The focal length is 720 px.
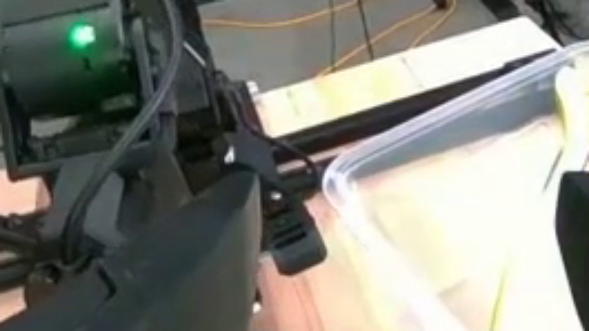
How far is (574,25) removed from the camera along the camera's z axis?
1.989 metres

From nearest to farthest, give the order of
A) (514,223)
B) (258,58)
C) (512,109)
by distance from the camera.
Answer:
(512,109), (514,223), (258,58)

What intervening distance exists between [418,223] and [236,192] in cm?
53.8

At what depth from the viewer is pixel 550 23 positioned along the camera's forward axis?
204.4 cm

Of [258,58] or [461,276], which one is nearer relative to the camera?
[461,276]

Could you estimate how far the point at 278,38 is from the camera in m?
2.554

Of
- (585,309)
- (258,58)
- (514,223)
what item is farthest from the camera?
(258,58)

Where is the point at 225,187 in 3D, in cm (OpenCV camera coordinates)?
(-0.9, 0.3, 10.2)

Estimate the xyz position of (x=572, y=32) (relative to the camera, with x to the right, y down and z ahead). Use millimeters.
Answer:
(816, -389, 2027)

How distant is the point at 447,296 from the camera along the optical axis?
56.1 centimetres

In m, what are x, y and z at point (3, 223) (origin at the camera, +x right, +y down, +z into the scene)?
(-0.241, 0.046, 0.631)

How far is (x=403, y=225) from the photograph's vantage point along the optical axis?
2.047ft

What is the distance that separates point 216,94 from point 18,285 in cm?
24.3

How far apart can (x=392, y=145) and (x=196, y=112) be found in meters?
0.188

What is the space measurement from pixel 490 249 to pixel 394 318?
99 millimetres

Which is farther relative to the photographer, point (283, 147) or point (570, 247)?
point (283, 147)

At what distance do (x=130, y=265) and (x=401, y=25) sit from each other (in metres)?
2.466

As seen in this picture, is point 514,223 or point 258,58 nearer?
point 514,223

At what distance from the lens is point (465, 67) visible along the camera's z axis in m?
0.776

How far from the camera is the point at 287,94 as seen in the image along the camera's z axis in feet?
2.652

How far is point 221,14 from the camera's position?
2786mm

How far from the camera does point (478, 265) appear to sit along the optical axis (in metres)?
0.577

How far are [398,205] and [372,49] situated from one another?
1.799 metres
